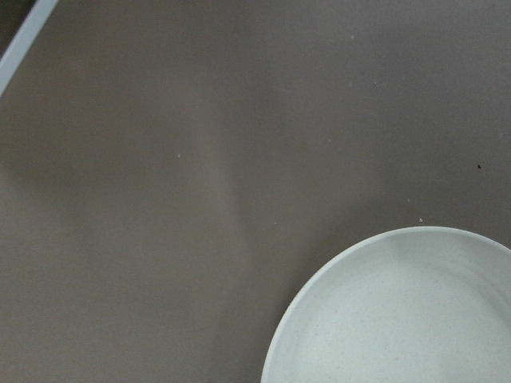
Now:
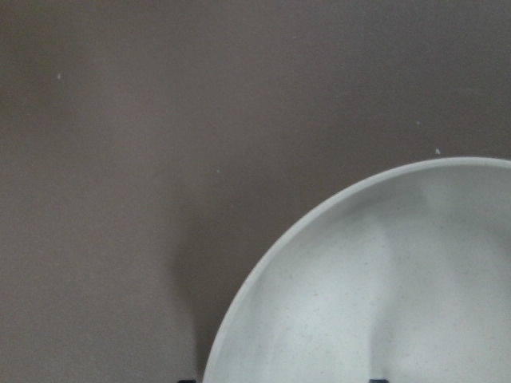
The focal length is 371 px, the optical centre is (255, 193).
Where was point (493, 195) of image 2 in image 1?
[455, 251]
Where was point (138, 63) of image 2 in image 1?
[229, 150]
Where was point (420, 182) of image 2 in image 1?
[408, 239]
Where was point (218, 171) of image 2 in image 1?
[276, 223]
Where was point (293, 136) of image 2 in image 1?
[326, 204]
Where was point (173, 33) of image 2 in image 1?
[253, 133]
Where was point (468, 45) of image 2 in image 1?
[441, 151]
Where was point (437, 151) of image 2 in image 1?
[420, 219]
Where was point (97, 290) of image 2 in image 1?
[190, 299]
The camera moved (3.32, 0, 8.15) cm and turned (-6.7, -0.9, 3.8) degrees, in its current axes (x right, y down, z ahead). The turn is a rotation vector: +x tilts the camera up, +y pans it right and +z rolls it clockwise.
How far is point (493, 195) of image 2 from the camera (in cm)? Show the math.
In image 1: (455, 251)
Lens distortion: small
Corrected for the turn = (455, 251) rotated by (6.7, 0.9, -3.8) degrees = (463, 194)
Shift in x = 463 - 493 = -30 px
Pixels from centre = 463 - 255 = 208 px
Depth = (focal length * move right - pixels from centre * move ahead) / shift = (371 * 3.32 - 208 * 8.15) / (-30) = (1231.72 - 1695.2) / (-30) = -463.48 / (-30) = 15.4 cm
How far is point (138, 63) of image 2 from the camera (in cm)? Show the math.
In image 1: (229, 150)
Lens distortion: small
Corrected for the turn = (229, 150) rotated by (6.7, 0.9, -3.8) degrees = (230, 107)
Shift in x = 230 - 138 = 92 px
Pixels from centre = 230 - 255 = -25 px
Depth = (focal length * move right - pixels from centre * move ahead) / shift = (371 * 3.32 - (-25) * 8.15) / 92 = (1231.72 - (-203.75)) / 92 = 1435.47 / 92 = 15.6 cm
